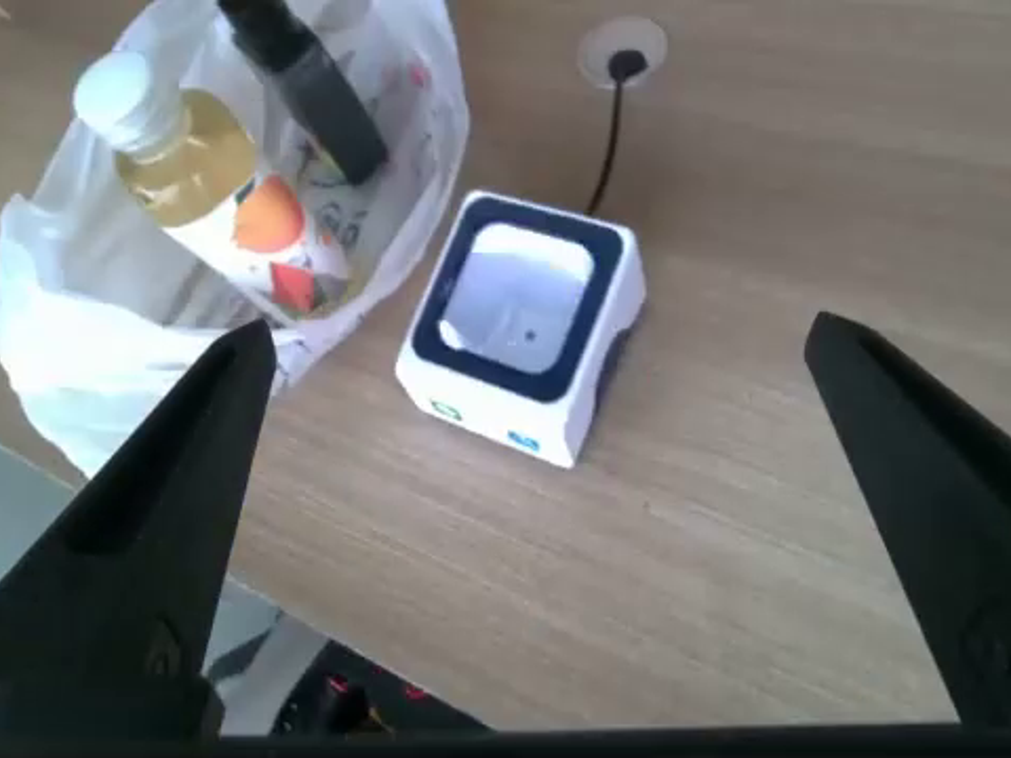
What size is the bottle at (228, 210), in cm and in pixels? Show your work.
True size ≈ 16.3 cm
Opposite edges: (102, 59), (311, 310)
Apparent size = √((311 − 102)² + (310 − 59)²) = 327 px
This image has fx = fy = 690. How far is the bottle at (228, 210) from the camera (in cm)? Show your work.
Depth = focal length × true size / apparent size = 690 × 16.3 / 327 = 34.4 cm
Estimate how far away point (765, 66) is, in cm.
42.2
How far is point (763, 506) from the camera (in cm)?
33.2
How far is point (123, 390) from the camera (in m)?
0.39
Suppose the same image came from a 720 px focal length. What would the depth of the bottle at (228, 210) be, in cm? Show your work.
Depth = focal length × true size / apparent size = 720 × 16.3 / 327 = 35.9 cm
